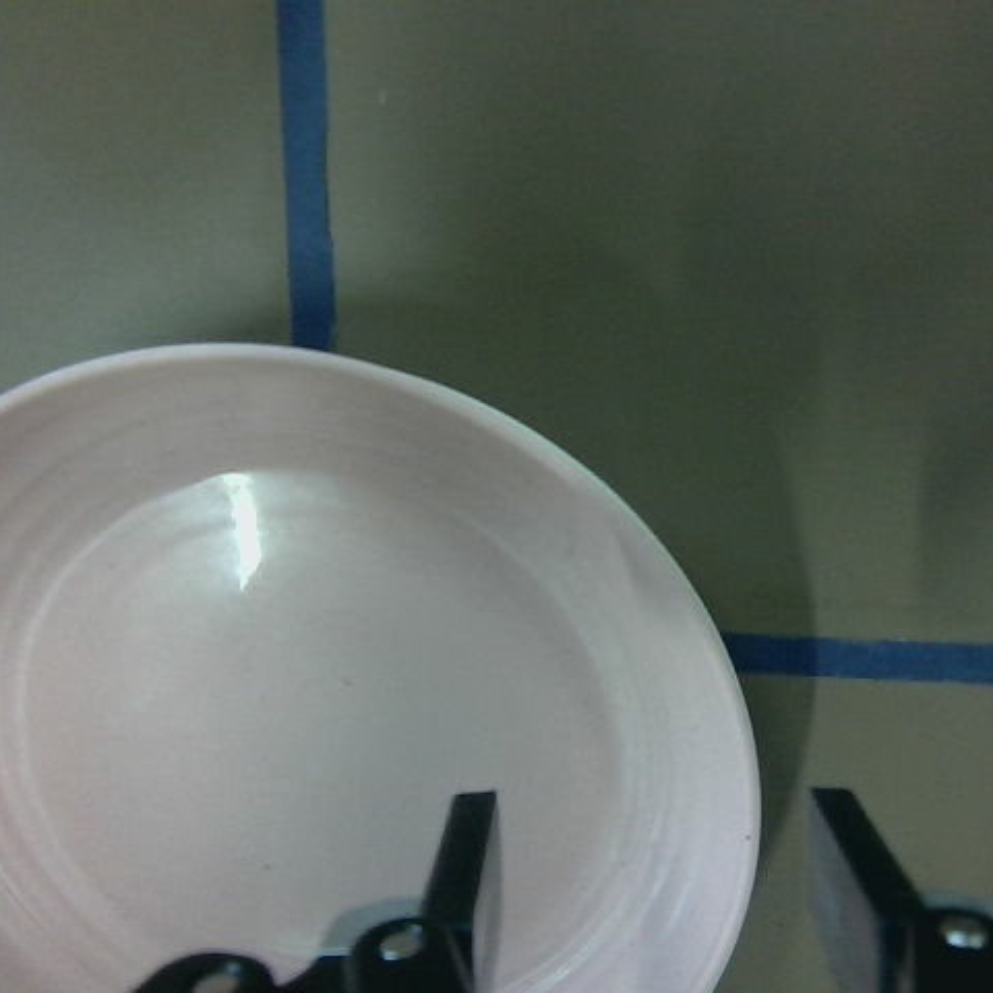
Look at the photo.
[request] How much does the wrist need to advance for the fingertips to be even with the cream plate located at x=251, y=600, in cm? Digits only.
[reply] 8.0
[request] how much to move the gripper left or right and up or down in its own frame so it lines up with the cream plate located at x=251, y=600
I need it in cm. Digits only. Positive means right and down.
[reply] [-9.3, -2.4]
